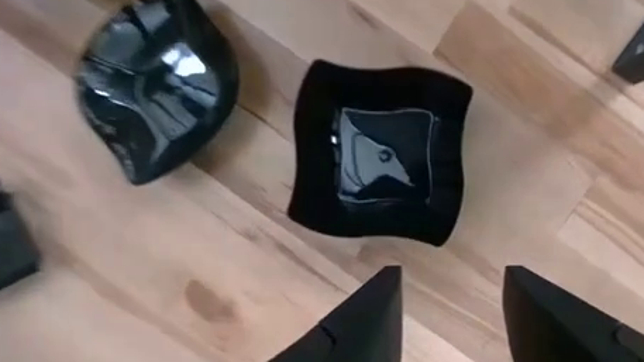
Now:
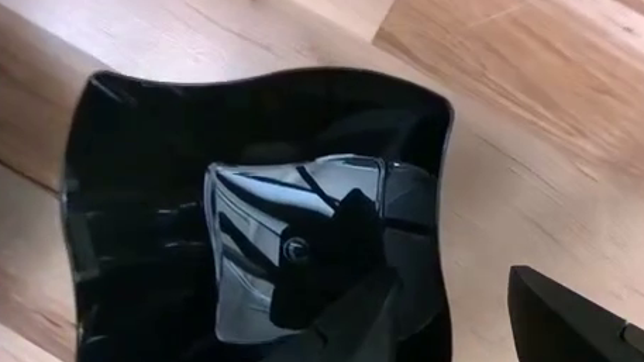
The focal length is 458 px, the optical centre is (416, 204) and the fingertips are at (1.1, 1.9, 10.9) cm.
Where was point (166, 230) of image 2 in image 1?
[327, 139]
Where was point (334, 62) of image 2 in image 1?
[413, 63]
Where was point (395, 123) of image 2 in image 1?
[443, 96]
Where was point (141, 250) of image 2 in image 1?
[319, 150]
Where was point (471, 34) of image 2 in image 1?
[481, 55]
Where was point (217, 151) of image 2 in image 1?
[353, 102]
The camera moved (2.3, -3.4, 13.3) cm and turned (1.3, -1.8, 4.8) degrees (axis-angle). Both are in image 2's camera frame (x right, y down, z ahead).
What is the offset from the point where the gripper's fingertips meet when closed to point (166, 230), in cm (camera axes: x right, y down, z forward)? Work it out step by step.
Same point in image 1: (327, 139)
Lens distortion: small
With the camera's turn undone = (327, 139) rotated by (-1.3, 1.8, -4.8) degrees = (337, 157)
Shift in x = 337 − 166 = 171 px
Pixels from centre = 337 − 416 = -79 px
Depth = (focal length × move right − pixels from centre × move ahead) / shift = (458 × 2.3 − (-79) × 13.3) / 171 = (1053.4 − (-1050.7)) / 171 = 2104.1 / 171 = 12.3 cm
Right of the camera = (x − centre x) × depth / focal length = (166 − 416) × 12.3 / 458 = -6.7 cm
Down from the camera = (y − centre y) × depth / focal length = (230 − 204) × 12.3 / 458 = 0.7 cm
From the fingertips = (right, down, depth) − fingertips = (-6.7, 0.7, 12.3) − (1.1, 1.9, 10.9) = (-7.8, -1.2, 1.4) cm
Is that point where the fingertips would close? no
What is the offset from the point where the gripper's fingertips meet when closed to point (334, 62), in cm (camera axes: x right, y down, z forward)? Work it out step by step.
Same point in image 1: (413, 63)
Lens distortion: small
With the camera's turn undone = (413, 63) rotated by (-1.3, 1.8, -4.8) degrees = (416, 74)
Shift in x = 416 − 334 = 82 px
Pixels from centre = 416 − 416 = 0 px
Depth = (focal length × move right − pixels from centre × move ahead) / shift = (458 × 2.3 − 0 × 13.3) / 82 = (1053.4 − 0) / 82 = 1053.4 / 82 = 12.8 cm
Right of the camera = (x − centre x) × depth / focal length = (334 − 416) × 12.8 / 458 = -2.3 cm
Down from the camera = (y − centre y) × depth / focal length = (62 − 204) × 12.8 / 458 = -4.0 cm
From the fingertips = (right, down, depth) − fingertips = (-2.3, -4.0, 12.8) − (1.1, 1.9, 10.9) = (-3.4, -5.9, 1.9) cm
Is that point where the fingertips would close? no
